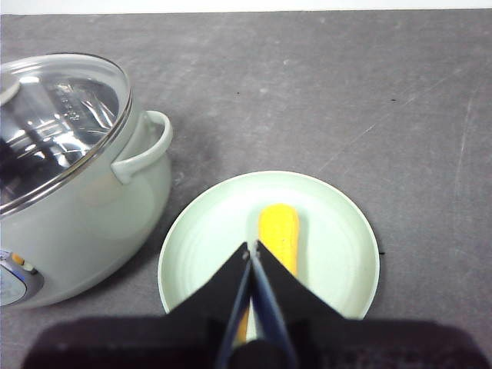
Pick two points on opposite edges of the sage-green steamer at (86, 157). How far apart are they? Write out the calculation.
Physical size: about 24.8 cm
Opposite edges: (86, 54), (86, 290)
Size in pixels = 290 - 54 = 236 px
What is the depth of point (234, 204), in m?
0.384
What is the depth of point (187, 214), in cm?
36.4
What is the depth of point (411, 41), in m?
0.579
